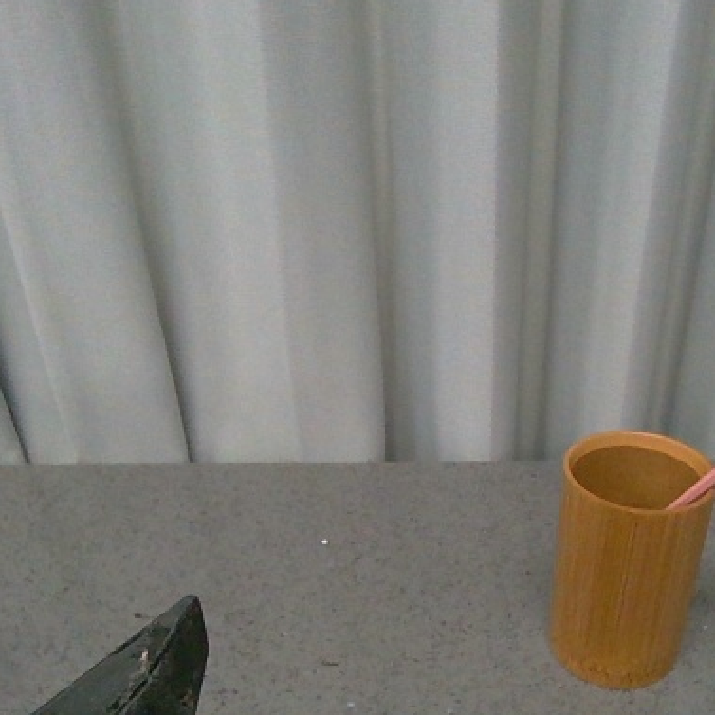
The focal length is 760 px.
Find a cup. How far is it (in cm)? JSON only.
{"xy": [624, 550], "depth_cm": 38.5}
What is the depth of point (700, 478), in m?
0.412
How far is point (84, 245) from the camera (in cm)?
54.0
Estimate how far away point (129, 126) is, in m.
0.534
